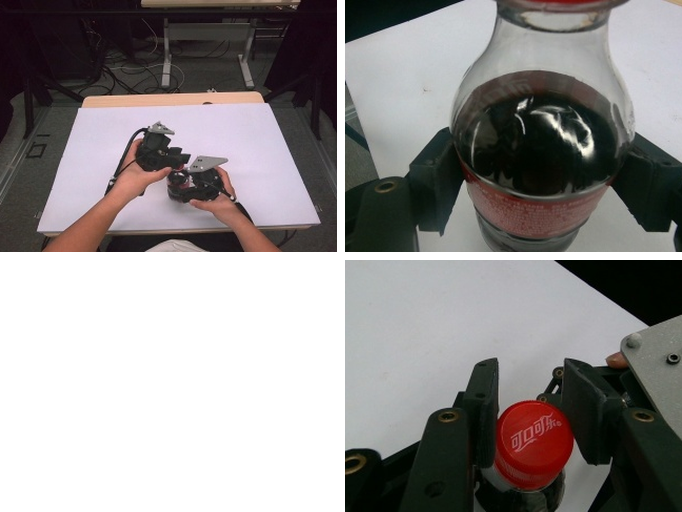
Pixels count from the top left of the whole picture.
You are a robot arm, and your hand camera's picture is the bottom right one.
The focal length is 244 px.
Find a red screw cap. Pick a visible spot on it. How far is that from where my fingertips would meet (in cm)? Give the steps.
Where the fingertips would meet: pixel (535, 381), depth ≈ 11.2 cm
Red screw cap: pixel (533, 440), depth ≈ 9.1 cm
Forward = object depth - fingertip depth = 9.1 - 11.2 = -2.1 cm
Right of the fingertips ≈ -0.3 cm
Down from the fingertips ≈ 2.2 cm
Total distance = sqrt(forward^2 + right^2 + down^2) = sqrt((-2.1)^2 + (-0.3)^2 + 2.2^2) = 3.1 cm
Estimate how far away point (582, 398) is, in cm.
9.1
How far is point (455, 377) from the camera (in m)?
0.31
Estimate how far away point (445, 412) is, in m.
0.07
